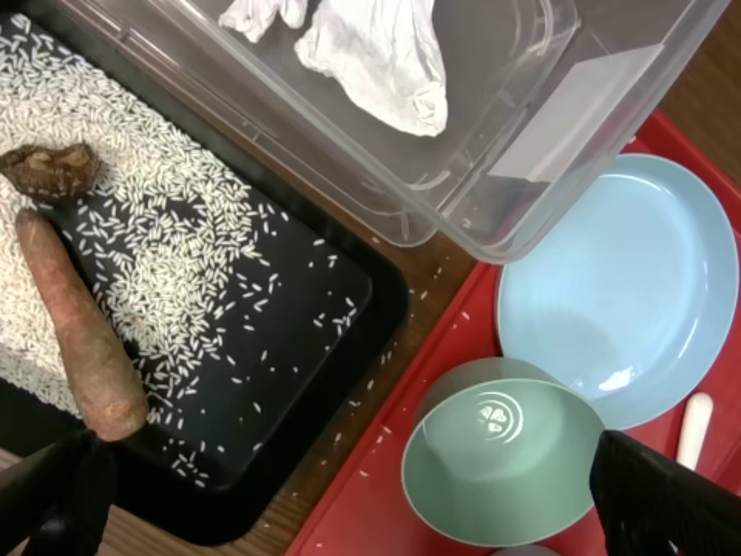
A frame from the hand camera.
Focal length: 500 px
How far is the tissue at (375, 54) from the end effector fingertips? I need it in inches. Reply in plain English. The straight-line distance between the gripper tips and the tissue at (375, 54) is 9.2 inches.
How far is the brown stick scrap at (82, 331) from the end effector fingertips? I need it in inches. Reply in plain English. The straight-line distance between the gripper tips and the brown stick scrap at (82, 331) is 8.3 inches.
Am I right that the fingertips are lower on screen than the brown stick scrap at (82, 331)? Yes.
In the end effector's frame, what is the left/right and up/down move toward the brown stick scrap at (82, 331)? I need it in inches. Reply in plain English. The in-plane displacement from the gripper axis to the brown stick scrap at (82, 331) amounts to 5.5 inches left and 2.5 inches down.
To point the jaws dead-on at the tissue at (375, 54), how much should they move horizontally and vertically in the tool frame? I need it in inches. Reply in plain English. The in-plane displacement from the gripper axis to the tissue at (375, 54) amounts to 0.5 inches right and 2.5 inches up.
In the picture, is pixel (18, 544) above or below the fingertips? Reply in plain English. Pixel (18, 544) appears below the fingertips in the picture.
